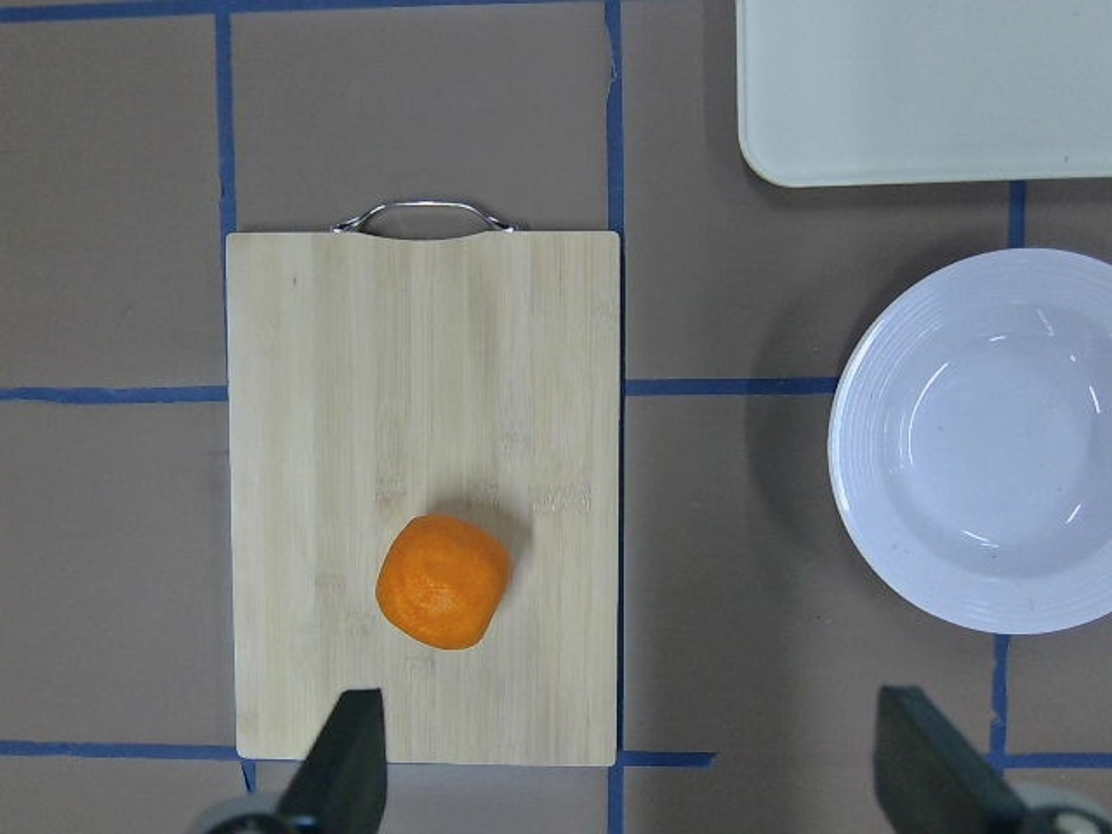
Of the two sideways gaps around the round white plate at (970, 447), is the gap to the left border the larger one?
yes
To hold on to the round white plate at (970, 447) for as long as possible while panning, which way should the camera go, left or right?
right
